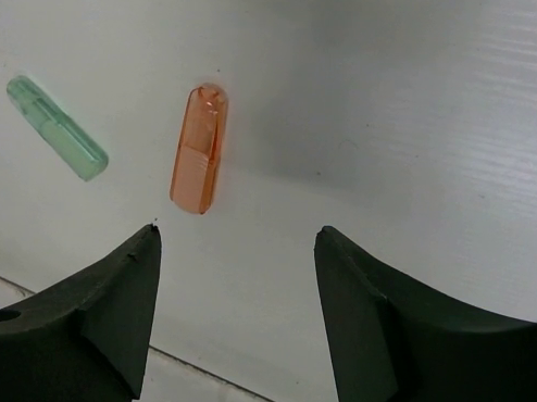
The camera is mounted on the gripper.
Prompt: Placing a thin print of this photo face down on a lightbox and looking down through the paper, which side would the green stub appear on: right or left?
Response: right

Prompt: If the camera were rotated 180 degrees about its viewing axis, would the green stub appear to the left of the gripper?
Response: no

